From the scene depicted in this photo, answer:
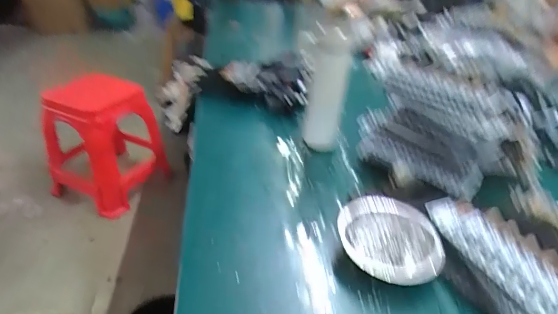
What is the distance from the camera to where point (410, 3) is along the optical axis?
123.3cm

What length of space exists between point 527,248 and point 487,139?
0.484 ft

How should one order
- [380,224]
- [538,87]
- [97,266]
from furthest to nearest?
[97,266] → [538,87] → [380,224]

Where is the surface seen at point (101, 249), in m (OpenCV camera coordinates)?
(-0.704, 0.368, 1.434)

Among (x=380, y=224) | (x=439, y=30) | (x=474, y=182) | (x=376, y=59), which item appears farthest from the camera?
(x=439, y=30)

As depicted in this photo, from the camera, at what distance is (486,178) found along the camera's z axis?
602 mm

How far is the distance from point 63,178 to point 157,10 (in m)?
1.368

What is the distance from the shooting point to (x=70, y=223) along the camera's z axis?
145.8cm

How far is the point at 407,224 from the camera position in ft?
1.674

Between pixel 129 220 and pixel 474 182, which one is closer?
pixel 474 182

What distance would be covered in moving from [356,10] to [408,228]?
3.247 ft

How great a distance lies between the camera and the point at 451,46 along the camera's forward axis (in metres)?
0.857

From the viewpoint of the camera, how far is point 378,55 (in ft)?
3.368

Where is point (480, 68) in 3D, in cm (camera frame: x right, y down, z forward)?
(46.7, -20.5, 84.1)

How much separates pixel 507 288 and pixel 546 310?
38mm

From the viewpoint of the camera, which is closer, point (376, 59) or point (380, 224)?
point (380, 224)

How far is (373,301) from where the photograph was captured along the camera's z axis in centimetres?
44.0

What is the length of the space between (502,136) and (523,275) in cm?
18.9

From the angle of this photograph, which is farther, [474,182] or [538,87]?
[538,87]

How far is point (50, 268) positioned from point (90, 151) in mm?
476

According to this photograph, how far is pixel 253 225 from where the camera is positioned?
0.744m

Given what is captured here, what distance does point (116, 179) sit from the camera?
144.8 centimetres

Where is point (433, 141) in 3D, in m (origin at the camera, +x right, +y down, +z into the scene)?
(0.250, -0.025, 0.586)
